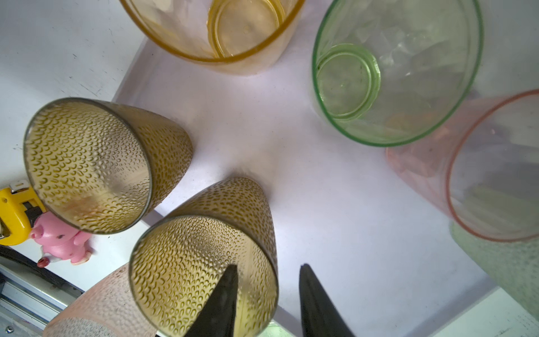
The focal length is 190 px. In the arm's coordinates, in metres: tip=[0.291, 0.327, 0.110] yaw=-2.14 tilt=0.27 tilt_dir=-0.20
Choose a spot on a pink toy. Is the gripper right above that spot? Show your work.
Pink toy: at (62, 241)
Where the gripper would land: (266, 270)
Gap right in the image ≈ -0.207 m
Gap up in the image ≈ -0.038 m (measured in the arm's xy plane; from this camera angle, the point appears above the landing spot)
Image right, in the arm's axes = (cos(yaw), sin(yaw)) = (cos(-2.14), sin(-2.14)) = (-0.539, -0.842)
Image up, in the arm's axes = (-sin(yaw), cos(yaw)) = (0.842, -0.539)
Move = gap right * image right + gap up * image up = -0.207 * (-0.539, -0.842) + (-0.038) * (0.842, -0.539) = (0.080, 0.195) m
New position = tip + move = (0.291, 0.327) + (0.080, 0.195) = (0.371, 0.522) m
Distance to move = sqrt(0.080^2 + 0.195^2) = 0.211 m
Lined up (within 0.02 m)? 0.211 >= 0.02, so no
